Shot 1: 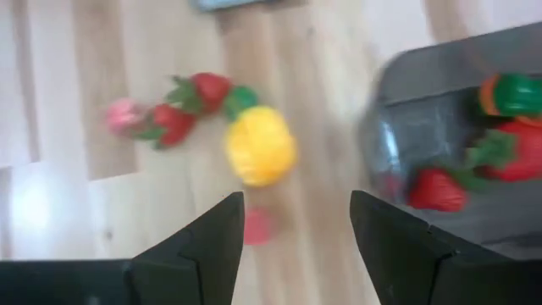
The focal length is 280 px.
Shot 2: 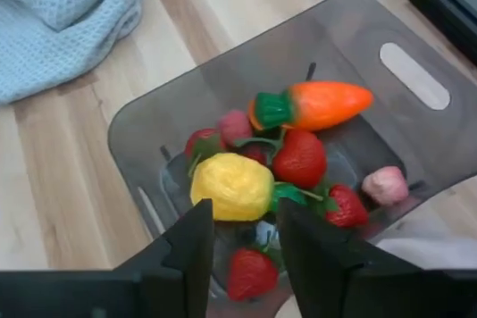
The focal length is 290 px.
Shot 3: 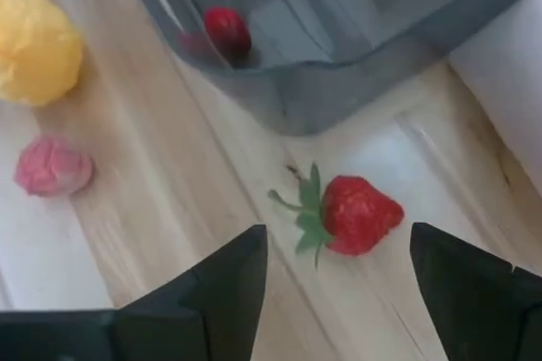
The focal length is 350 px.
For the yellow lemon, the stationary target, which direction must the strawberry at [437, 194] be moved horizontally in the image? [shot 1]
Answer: left
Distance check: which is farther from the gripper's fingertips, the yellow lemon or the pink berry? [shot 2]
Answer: the pink berry
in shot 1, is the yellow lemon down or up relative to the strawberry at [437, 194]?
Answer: up
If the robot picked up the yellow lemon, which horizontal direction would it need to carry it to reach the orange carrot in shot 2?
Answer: right
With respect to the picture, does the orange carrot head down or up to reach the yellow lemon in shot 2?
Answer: down
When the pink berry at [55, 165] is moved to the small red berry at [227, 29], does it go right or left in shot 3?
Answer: right
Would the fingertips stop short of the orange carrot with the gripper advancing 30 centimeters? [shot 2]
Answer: no
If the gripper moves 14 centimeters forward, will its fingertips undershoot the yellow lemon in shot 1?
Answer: no
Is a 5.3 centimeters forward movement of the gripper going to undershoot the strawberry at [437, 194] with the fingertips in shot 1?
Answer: no
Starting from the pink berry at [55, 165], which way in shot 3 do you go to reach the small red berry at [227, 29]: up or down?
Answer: up
